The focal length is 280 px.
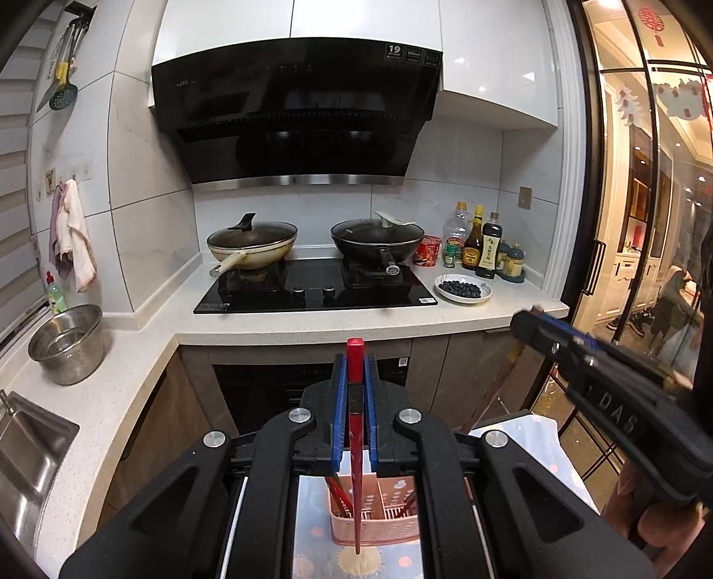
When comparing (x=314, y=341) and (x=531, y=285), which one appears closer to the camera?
(x=314, y=341)

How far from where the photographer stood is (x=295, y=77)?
61.2 centimetres

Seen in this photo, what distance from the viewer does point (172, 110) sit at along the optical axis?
0.595 meters

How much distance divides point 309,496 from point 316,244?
3.355 feet

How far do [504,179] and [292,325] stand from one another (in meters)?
1.184

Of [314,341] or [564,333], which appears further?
[314,341]

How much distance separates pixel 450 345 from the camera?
0.811 m

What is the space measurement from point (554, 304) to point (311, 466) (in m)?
1.102

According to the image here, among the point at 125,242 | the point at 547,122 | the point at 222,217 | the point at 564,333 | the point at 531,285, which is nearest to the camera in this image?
the point at 564,333

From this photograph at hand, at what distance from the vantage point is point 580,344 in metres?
0.099

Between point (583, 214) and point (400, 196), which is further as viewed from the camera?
point (400, 196)

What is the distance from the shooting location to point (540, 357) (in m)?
0.935

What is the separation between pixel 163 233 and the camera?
80.1 centimetres

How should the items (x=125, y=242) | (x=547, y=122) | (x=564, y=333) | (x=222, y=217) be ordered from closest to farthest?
1. (x=564, y=333)
2. (x=125, y=242)
3. (x=547, y=122)
4. (x=222, y=217)

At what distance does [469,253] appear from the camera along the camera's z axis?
1116 millimetres

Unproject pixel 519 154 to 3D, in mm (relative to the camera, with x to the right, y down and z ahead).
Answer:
(748, -617, 1012)

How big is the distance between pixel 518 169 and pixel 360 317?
1006 mm

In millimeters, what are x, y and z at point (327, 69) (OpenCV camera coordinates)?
(-81, -620, 607)

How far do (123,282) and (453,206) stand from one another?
1.339 metres

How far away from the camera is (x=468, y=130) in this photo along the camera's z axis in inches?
42.60

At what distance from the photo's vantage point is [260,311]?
784 mm

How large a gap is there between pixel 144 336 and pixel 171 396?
18.5cm

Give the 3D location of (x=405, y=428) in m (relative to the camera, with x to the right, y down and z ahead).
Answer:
(0.014, 0.039, 0.071)
